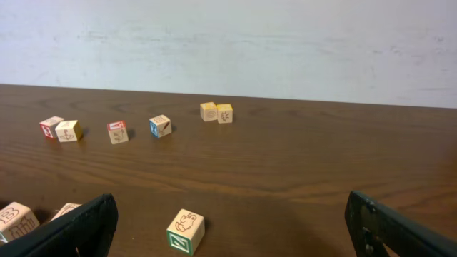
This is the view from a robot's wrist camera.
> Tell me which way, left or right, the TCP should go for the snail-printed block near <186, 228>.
Left
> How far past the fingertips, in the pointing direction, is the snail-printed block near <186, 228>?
10.5 cm
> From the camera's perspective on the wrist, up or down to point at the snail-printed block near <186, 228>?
Down
